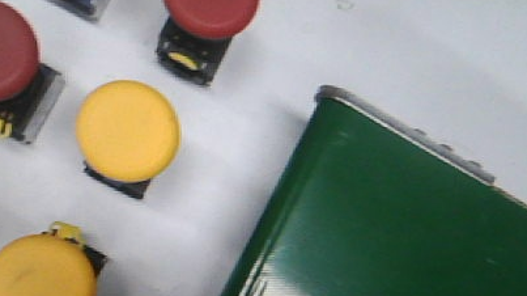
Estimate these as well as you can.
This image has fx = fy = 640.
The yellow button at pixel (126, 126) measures 1.5 inches across.
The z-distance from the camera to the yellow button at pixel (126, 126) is 9.4 inches.
